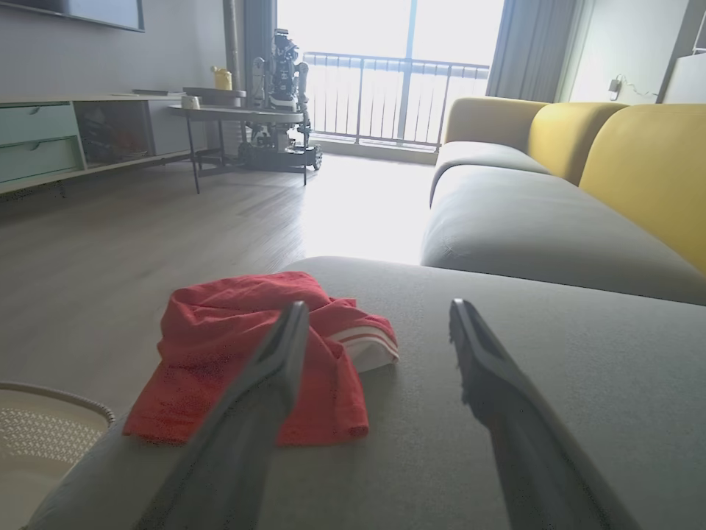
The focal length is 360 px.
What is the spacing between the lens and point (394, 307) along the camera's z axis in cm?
42.0

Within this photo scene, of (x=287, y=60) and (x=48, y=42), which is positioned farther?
(x=287, y=60)

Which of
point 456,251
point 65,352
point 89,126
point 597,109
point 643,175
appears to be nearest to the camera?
point 456,251

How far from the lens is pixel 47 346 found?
912 mm

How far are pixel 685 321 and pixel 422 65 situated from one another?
3.917 m

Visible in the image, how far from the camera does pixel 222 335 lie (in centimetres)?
30.1

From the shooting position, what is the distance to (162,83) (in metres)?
2.798

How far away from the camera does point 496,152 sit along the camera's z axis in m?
2.079

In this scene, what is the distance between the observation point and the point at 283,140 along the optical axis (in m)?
3.128

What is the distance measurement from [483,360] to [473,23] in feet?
13.961

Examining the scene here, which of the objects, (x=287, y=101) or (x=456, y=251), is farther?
(x=287, y=101)

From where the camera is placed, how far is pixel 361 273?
51.6cm

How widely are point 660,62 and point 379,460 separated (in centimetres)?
222.2

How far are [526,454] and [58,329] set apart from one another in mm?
1234

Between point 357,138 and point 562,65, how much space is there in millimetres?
2125

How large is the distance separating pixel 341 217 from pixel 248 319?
1.728 m

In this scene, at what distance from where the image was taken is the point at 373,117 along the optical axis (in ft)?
13.182

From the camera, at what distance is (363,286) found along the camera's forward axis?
47.6 cm

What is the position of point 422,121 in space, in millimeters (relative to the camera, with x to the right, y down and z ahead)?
(757, -1553, 3903)

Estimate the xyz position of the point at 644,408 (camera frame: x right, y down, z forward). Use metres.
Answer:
(0.245, 0.120, 0.275)

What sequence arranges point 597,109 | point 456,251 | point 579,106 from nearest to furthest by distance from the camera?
1. point 456,251
2. point 597,109
3. point 579,106

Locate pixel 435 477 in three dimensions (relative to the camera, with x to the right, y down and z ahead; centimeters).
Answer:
(5.6, 14.3, 23.1)

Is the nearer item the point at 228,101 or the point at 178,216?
the point at 178,216
